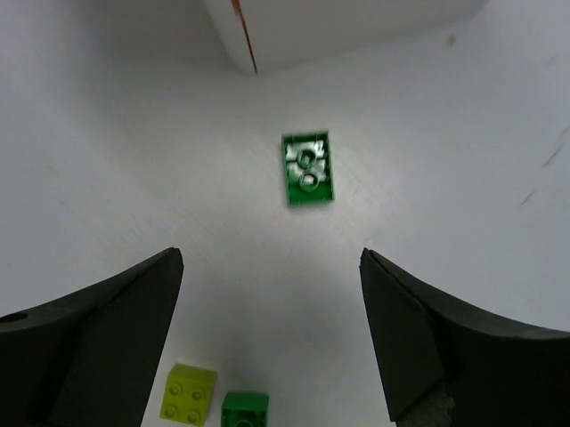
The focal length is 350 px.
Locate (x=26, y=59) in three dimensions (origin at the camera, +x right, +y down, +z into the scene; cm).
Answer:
(-19.0, -11.7, 25.2)

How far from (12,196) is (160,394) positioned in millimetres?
184

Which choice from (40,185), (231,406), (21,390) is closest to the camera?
(21,390)

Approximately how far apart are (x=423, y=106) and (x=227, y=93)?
140 millimetres

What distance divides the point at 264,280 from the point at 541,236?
0.200 m

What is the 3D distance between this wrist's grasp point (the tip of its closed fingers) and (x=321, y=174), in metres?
0.096

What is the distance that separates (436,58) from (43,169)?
0.971 ft

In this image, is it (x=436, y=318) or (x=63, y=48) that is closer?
(x=436, y=318)

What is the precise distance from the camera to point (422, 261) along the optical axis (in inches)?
9.78

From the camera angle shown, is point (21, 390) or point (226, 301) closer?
point (21, 390)

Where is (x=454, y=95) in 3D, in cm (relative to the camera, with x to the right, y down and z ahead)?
(12.0, -8.7, 24.5)

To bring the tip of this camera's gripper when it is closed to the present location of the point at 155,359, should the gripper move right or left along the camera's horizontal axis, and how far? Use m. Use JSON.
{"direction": "left", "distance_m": 0.039}

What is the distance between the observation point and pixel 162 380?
25.5 centimetres

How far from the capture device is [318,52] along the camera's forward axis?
0.242m

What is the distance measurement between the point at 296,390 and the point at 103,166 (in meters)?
0.215

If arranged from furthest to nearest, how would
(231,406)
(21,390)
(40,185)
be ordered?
1. (40,185)
2. (231,406)
3. (21,390)

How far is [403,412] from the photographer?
9.9 cm

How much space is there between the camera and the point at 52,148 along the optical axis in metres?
0.254

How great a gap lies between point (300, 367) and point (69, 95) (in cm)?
26.0

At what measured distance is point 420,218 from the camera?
0.813 ft

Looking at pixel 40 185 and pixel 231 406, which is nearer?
pixel 231 406

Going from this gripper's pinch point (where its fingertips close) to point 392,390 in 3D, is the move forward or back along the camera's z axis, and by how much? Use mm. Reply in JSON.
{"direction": "back", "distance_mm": 40}

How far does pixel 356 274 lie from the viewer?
0.250 m

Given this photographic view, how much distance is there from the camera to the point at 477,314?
0.271 ft

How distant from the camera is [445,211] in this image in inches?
9.73

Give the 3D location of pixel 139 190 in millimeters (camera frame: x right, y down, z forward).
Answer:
(-106, -20, 252)

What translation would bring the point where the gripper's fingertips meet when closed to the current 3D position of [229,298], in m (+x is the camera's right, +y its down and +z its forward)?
(-0.034, 0.041, 0.103)
